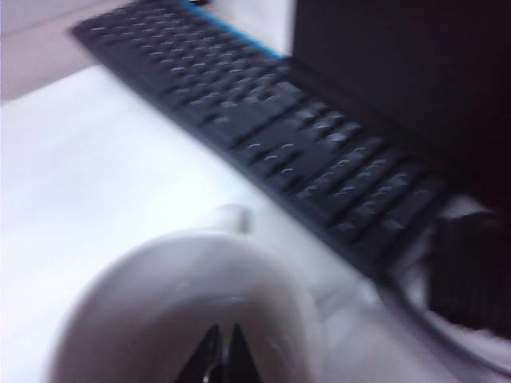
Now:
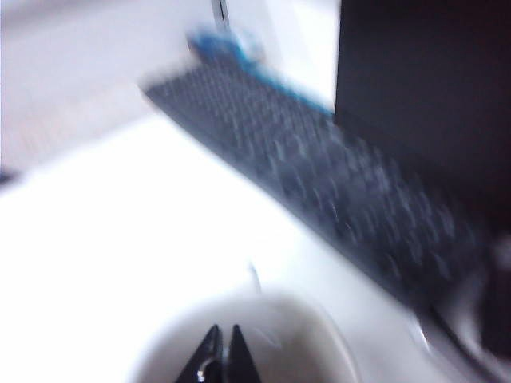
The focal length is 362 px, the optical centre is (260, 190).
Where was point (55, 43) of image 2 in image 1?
out of view
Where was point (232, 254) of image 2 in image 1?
[176, 216]
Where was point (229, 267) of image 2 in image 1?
[172, 230]
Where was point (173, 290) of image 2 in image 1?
[109, 256]
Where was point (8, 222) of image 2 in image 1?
out of view
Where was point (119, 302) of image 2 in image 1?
[45, 271]
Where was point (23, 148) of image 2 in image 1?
out of view
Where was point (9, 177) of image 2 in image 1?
out of view
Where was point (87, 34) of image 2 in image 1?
out of view
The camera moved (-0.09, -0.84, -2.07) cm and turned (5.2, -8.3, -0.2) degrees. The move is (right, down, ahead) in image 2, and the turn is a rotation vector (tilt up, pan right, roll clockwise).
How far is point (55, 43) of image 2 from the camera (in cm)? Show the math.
Match in image 1: out of view, so can't triangulate
Estimated depth ≈ 55.4 cm
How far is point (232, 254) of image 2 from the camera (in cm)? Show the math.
Match in image 1: (176, 216)
Lens distortion: small
With the camera's turn undone = (176, 216) rotated by (-5.2, 8.3, 0.2) degrees = (229, 248)
Shift in y = 248 − 254 = -6 px, too small to triangulate
Estimated depth ≈ 30.9 cm
